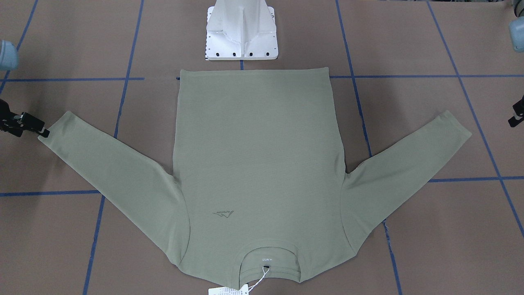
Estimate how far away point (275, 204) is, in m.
0.812
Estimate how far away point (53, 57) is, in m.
0.999
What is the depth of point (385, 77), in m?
1.026
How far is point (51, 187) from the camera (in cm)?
80.9
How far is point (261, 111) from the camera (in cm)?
94.0
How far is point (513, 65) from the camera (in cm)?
107.9
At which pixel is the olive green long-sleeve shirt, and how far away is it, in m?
(259, 164), 0.860 m
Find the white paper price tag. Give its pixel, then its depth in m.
(244, 290), 0.716 m
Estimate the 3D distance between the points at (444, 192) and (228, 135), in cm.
68.0
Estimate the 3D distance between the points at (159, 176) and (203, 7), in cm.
71.5
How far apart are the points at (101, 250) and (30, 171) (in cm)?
33.1
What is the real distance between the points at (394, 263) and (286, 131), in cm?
48.4
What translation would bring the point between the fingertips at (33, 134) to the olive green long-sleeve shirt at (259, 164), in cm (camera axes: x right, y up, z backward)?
65.1, -9.1, -4.4
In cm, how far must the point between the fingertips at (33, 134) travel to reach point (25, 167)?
10.3
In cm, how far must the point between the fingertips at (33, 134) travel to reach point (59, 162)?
10.4
